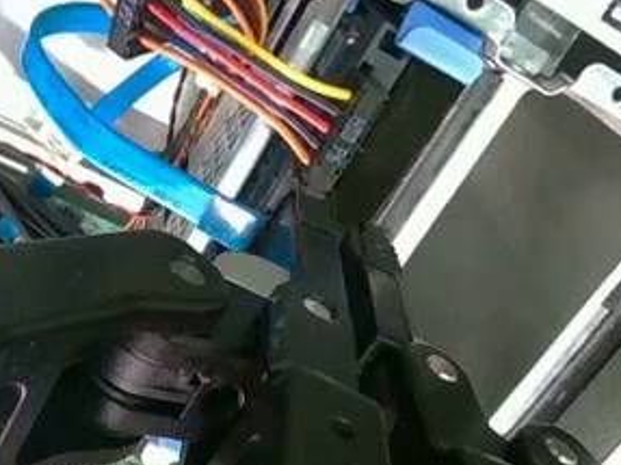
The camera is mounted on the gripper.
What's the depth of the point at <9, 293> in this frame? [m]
0.093
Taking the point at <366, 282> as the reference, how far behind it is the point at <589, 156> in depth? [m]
0.097
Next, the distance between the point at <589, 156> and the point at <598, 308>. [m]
0.071
